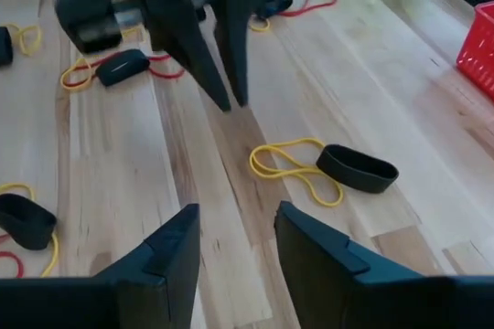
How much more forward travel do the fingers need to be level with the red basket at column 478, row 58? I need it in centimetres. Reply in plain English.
Projected onto the approach axis, the distance from the fingertips to the red basket at column 478, row 58 comes to 20.6 centimetres.
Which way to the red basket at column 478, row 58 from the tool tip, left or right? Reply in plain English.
For alignment with the red basket at column 478, row 58, the direction of travel is right.
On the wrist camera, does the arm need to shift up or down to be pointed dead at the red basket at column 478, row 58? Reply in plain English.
In image space, the end effector points at the red basket at column 478, row 58 after moving up.
